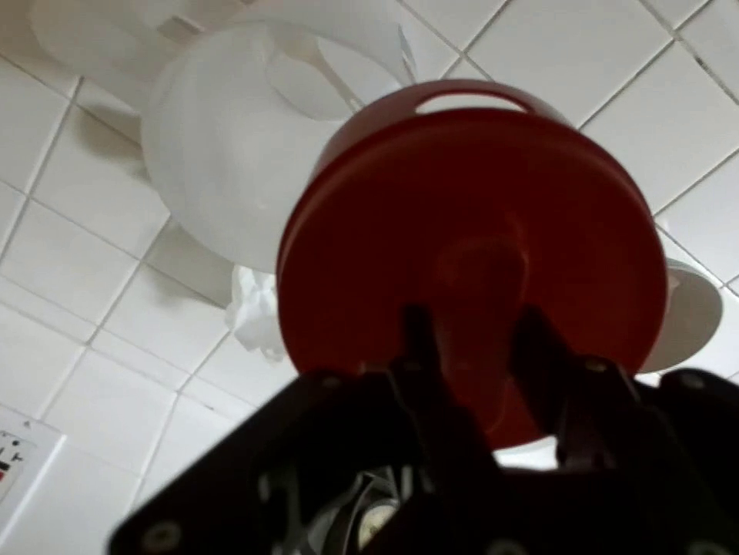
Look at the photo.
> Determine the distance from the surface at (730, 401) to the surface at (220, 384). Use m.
roughly 0.595 m
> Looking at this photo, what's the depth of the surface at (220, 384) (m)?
roughly 0.647 m
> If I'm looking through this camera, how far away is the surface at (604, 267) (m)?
roughly 0.157 m
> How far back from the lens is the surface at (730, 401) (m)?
roughly 0.112 m
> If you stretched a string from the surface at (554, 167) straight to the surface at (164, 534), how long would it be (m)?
roughly 0.117 m
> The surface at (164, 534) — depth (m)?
roughly 0.081 m
